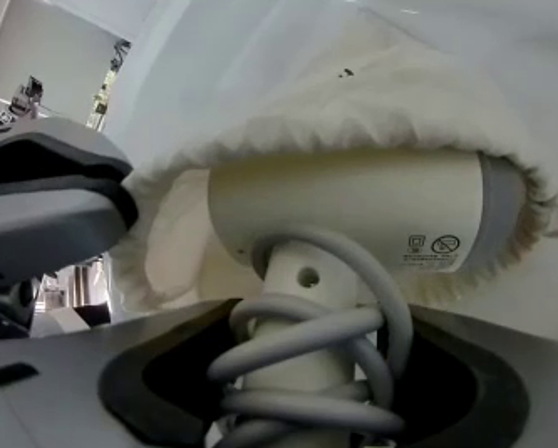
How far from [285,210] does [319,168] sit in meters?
0.018

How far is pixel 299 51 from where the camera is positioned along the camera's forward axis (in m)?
0.291

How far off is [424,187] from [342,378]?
6.3 cm

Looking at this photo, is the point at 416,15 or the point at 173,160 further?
the point at 416,15

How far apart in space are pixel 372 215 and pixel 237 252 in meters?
0.053

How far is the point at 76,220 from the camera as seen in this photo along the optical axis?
0.071 meters

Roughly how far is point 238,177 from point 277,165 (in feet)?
0.048

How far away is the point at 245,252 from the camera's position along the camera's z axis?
0.097m

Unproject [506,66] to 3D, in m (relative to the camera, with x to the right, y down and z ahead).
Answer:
(0.177, -0.118, 0.127)

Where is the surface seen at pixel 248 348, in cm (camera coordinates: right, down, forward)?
(-0.9, 3.4, 6.9)

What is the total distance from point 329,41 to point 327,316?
0.318m

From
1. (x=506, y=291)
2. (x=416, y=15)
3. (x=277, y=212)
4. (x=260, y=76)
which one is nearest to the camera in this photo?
(x=277, y=212)

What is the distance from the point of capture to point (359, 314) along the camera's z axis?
0.217ft

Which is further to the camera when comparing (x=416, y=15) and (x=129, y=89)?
(x=129, y=89)

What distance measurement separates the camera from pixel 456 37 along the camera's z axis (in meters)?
0.156

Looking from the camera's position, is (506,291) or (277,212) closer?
(277,212)

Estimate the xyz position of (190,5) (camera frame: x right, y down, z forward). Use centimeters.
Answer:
(-15.6, -34.3, 31.4)

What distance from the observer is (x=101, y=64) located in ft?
10.491

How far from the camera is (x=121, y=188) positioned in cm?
8.7

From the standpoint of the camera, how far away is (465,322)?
6.1 centimetres

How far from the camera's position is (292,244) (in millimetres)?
84

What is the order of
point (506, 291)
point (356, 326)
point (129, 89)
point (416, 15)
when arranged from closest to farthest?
point (356, 326), point (506, 291), point (416, 15), point (129, 89)
